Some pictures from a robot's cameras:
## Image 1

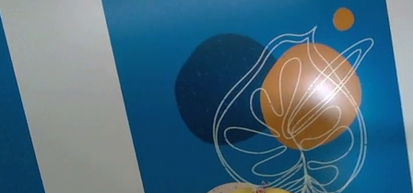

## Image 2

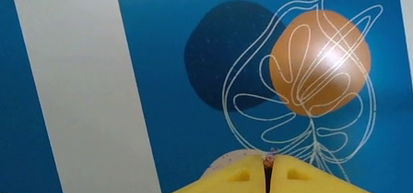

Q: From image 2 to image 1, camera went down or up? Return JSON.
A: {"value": "up"}
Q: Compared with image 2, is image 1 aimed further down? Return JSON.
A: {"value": "no"}
